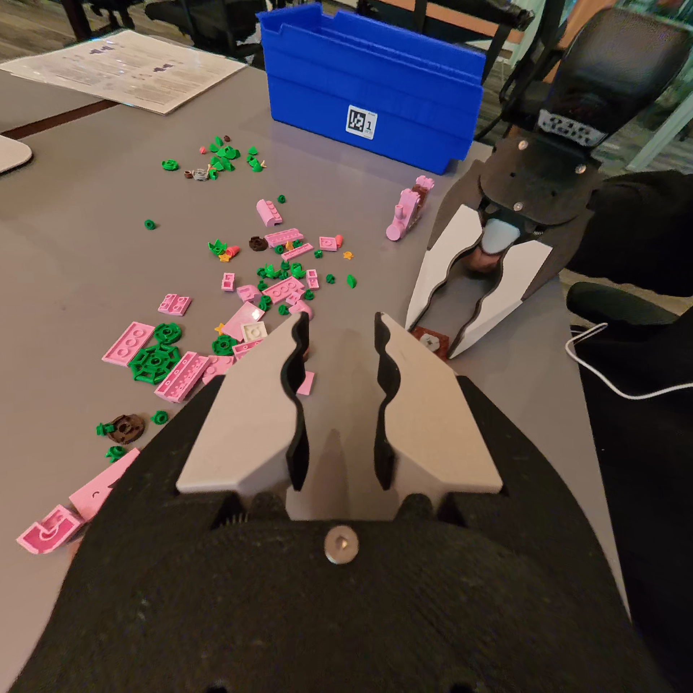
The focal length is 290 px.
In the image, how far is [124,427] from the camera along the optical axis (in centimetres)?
16.1

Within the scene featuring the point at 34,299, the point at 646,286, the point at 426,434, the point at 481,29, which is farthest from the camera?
the point at 481,29

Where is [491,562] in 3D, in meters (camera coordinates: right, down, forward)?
(0.024, 0.036, 0.048)

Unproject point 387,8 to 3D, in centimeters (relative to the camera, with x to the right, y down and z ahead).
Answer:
(17.6, -145.0, 124.7)

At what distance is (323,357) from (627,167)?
420.9 cm

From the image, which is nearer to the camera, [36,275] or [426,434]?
[426,434]

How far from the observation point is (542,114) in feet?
0.572

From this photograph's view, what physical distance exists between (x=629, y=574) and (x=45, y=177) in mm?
537

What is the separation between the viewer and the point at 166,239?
0.828 feet

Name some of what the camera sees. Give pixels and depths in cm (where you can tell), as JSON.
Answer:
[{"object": "pink plate", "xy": [127, 343], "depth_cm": 19.0}, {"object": "printed sheet", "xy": [123, 69], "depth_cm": 43.2}, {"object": "small pink tile", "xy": [305, 383]}, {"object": "partly built pink assembly", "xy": [406, 213], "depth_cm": 29.4}, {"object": "table", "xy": [75, 262], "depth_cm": 22.1}, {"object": "blue bin", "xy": [375, 86], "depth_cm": 35.8}]

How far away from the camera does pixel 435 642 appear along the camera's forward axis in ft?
0.132

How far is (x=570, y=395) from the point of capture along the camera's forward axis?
0.232 metres

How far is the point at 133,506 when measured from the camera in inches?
2.33

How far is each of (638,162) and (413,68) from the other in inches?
155.91

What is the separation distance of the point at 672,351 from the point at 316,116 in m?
0.471

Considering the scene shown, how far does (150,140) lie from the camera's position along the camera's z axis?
0.338 metres

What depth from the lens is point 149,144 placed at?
0.333 meters

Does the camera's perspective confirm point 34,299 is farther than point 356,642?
Yes
